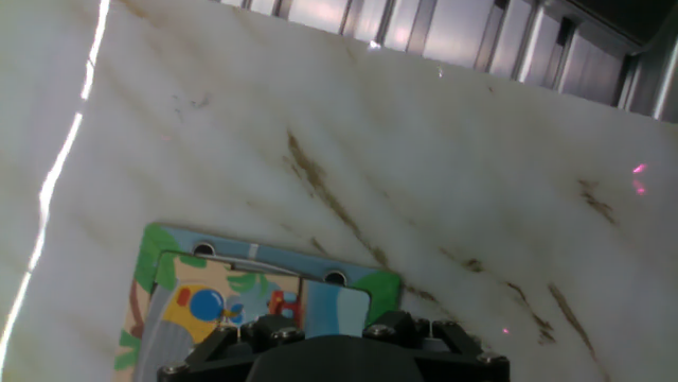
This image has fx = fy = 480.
<question>Is the spot at 158,340 nearer than 50cm to the camera or not?
(A) Yes (B) No</question>
<answer>A</answer>
<question>Depth reading at the spot at 13,80?
(A) 41.2cm (B) 27.5cm</question>
<answer>B</answer>
<question>Looking at this photo, what's the depth of the spot at 376,166?
(A) 27.4cm (B) 52.5cm (C) 14.3cm</question>
<answer>A</answer>
<question>Compute the norm of the vector from the spot at 662,49 to the spot at 158,340.
(A) 67.0cm (B) 16.2cm (C) 33.0cm (D) 8.0cm</question>
<answer>C</answer>
